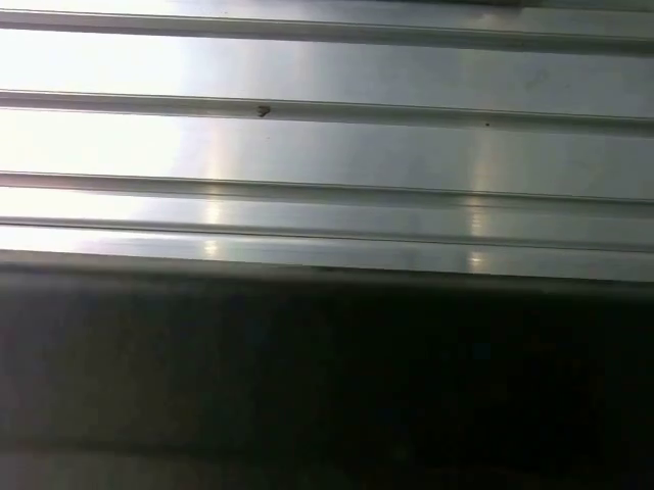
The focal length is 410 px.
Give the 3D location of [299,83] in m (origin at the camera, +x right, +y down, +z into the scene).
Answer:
(-0.013, -0.084, 0.203)

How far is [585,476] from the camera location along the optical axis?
0.560 feet

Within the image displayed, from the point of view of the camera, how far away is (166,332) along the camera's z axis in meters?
0.17

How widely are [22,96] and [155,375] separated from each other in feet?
0.52

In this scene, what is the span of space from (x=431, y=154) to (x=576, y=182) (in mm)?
74

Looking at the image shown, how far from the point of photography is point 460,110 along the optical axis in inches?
7.94

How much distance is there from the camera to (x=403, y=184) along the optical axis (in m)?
0.20

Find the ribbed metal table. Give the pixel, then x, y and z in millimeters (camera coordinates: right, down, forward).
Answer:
(327, 142), at (1, -55, 205)

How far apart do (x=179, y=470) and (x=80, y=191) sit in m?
0.15

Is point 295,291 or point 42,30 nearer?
point 295,291

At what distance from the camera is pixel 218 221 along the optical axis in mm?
209

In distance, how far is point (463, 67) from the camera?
201 millimetres

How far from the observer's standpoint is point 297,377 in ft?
0.57

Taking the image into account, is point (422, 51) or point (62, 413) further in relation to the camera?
point (422, 51)

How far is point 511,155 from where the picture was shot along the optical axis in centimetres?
20.3

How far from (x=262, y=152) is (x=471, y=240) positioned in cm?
11.5

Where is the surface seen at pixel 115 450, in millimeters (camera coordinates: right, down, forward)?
(-91, 86, 173)
